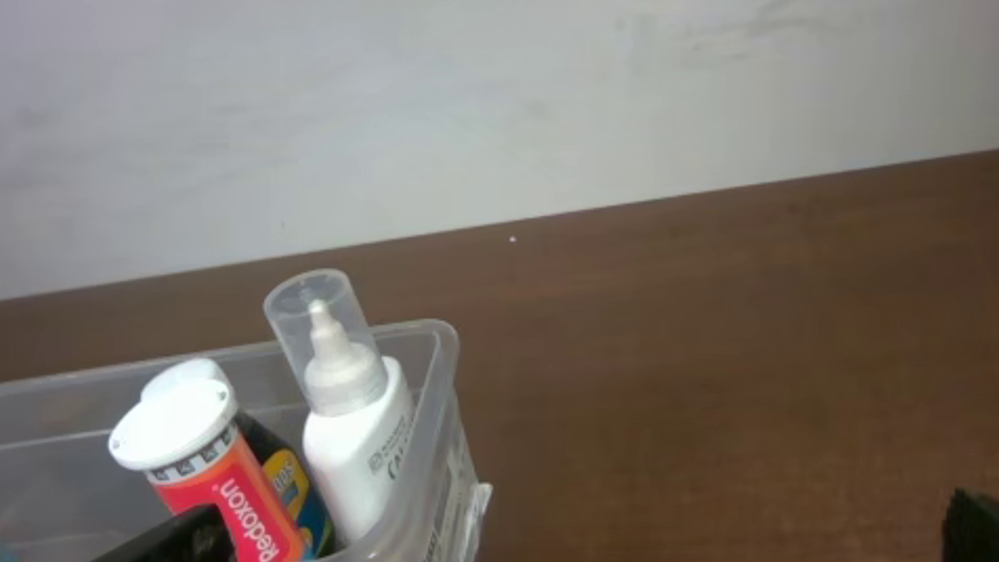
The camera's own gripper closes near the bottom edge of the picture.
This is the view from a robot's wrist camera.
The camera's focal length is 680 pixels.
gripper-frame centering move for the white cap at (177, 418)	Left by 4.4 in / down by 1.8 in
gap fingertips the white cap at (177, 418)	6.0 in
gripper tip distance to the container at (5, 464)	15.2 in
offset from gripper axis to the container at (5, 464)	Left by 11.3 in / down by 6.1 in
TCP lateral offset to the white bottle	Left by 2.8 in
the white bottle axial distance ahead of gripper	5.0 in
